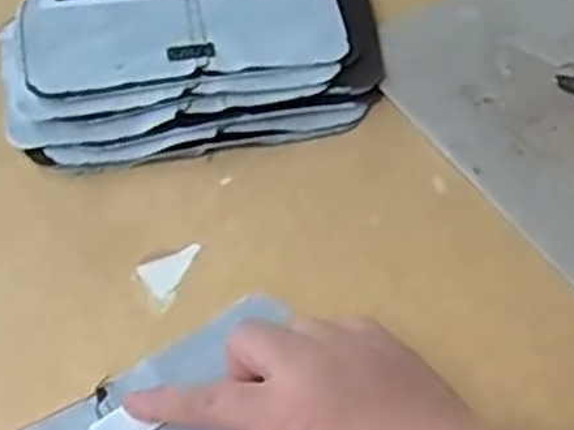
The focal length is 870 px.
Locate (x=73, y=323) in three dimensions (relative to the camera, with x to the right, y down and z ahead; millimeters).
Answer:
(-107, 55, 443)

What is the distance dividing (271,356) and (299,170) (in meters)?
0.154

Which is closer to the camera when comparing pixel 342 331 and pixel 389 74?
pixel 342 331

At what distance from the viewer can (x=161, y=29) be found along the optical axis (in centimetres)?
55.6

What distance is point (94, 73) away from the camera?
20.90 inches

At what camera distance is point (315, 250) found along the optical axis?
0.474 metres

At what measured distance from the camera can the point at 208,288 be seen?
1.505 ft

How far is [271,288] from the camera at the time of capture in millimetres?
459

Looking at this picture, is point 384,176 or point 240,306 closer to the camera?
point 240,306

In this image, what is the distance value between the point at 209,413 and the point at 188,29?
274 mm

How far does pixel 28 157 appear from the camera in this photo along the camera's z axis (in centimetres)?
50.9

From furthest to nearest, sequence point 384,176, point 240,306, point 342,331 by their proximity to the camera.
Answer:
point 384,176 → point 240,306 → point 342,331

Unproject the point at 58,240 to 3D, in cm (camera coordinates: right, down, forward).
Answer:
(-12.3, 1.4, 47.3)

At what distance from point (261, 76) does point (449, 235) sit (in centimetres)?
15.1

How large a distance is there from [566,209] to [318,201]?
13.8cm

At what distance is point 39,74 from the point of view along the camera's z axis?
53.2 cm

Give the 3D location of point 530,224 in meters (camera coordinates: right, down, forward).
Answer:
(0.133, 0.005, 0.471)

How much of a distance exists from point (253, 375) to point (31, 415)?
0.107 meters

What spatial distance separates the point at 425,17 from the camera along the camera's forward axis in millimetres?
571

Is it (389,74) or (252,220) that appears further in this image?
(389,74)

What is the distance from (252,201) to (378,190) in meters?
0.072

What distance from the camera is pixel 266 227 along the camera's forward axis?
0.485 metres

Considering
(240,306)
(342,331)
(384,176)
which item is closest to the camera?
(342,331)
